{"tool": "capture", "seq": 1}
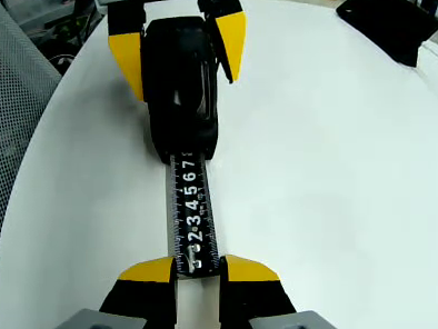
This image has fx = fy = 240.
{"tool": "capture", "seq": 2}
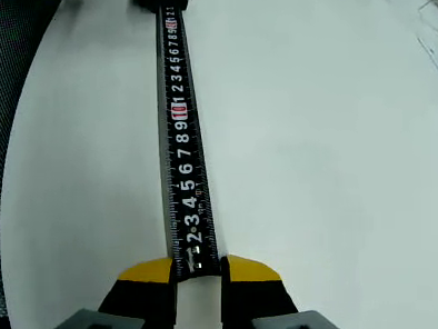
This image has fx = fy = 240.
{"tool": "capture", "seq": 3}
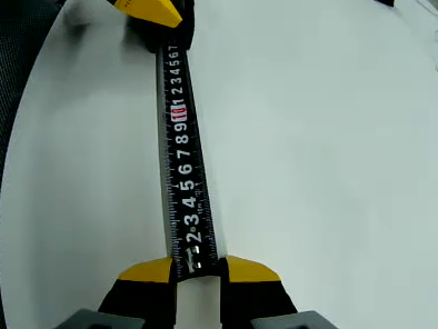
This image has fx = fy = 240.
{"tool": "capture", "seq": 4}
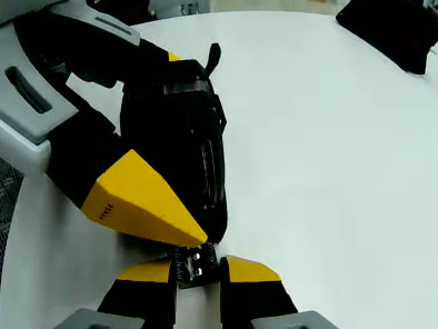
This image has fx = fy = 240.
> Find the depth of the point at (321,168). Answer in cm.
approx. 17.6 centimetres
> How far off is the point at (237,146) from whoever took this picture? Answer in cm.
approx. 19.4 centimetres
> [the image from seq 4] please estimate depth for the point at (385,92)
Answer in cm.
approx. 24.5 centimetres
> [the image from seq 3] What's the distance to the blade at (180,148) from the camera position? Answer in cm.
approx. 13.5 centimetres
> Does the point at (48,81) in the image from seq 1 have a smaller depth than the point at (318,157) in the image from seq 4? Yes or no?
no
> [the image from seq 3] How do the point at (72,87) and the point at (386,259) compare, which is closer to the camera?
the point at (386,259)
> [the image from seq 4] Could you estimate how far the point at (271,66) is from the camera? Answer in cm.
approx. 27.7 centimetres
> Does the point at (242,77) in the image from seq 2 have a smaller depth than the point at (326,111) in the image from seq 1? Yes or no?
yes
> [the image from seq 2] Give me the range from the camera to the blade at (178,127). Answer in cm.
approx. 14.9 centimetres
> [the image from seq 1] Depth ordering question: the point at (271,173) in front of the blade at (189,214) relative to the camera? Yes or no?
no
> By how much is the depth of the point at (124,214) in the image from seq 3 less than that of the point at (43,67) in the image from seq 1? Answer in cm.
8.5 centimetres
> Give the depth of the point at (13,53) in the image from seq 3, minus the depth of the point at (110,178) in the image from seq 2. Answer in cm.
2.6 centimetres
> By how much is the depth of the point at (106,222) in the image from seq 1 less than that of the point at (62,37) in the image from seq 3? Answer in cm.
5.3 centimetres
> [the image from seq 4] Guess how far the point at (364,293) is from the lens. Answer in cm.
approx. 11.5 centimetres
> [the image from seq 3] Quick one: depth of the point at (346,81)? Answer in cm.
approx. 18.9 centimetres
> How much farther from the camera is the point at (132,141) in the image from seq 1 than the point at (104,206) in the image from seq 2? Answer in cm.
4.8 centimetres
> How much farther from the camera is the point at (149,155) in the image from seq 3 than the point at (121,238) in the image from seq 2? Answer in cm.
2.3 centimetres
